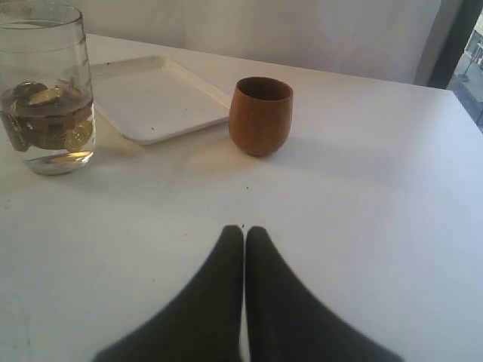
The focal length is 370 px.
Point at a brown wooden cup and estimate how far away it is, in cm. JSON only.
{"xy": [260, 111], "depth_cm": 39.8}
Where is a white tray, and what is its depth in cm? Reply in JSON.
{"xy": [152, 98], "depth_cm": 53.8}
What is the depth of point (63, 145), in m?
0.359
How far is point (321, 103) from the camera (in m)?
0.588
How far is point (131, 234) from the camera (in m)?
0.326
